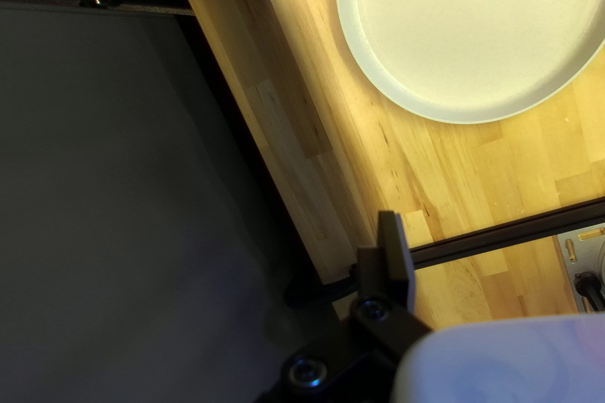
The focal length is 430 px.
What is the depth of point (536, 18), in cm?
39.3
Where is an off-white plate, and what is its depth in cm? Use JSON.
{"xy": [467, 60], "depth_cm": 41.7}
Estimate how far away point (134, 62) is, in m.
0.512
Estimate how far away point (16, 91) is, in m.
0.366
